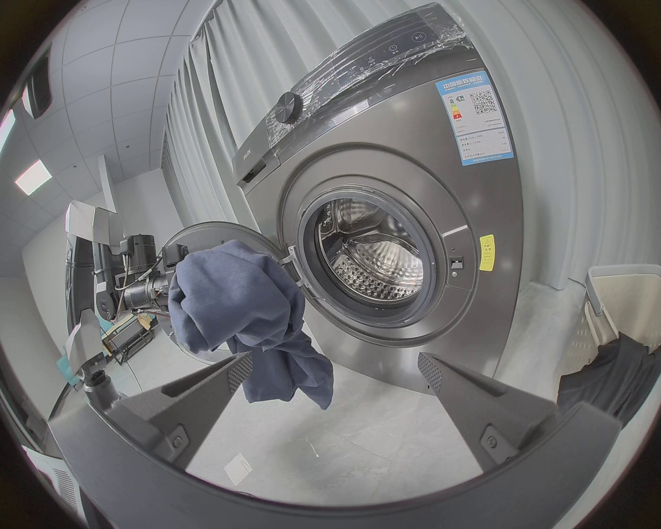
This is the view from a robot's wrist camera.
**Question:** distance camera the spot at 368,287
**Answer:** 0.556 m

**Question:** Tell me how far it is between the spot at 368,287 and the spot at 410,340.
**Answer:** 0.221 m

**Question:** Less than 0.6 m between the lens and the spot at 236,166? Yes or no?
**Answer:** yes

